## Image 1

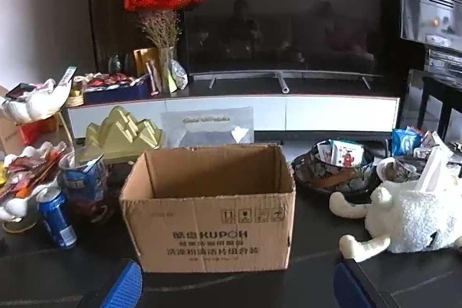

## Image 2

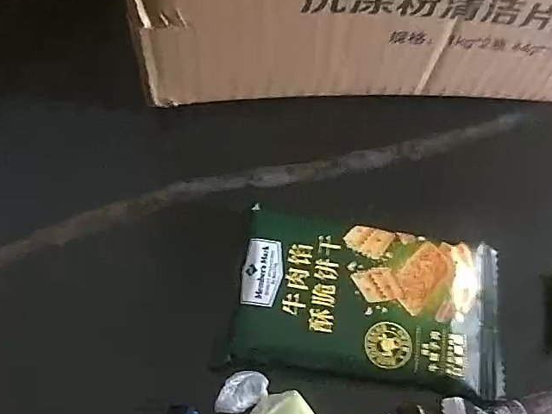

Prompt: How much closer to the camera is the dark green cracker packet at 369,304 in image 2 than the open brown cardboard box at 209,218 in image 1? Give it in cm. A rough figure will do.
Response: 22 centimeters

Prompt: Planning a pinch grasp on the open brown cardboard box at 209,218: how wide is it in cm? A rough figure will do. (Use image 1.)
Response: 23 centimeters

